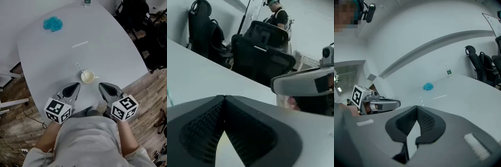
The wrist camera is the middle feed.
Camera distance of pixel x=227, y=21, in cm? about 240.9 centimetres
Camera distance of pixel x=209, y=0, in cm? about 140.7 centimetres
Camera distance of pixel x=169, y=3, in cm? about 79.6 centimetres
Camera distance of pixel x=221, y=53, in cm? about 129.4 centimetres
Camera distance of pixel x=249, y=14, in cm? about 184.9 centimetres
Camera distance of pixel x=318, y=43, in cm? about 415.0 centimetres
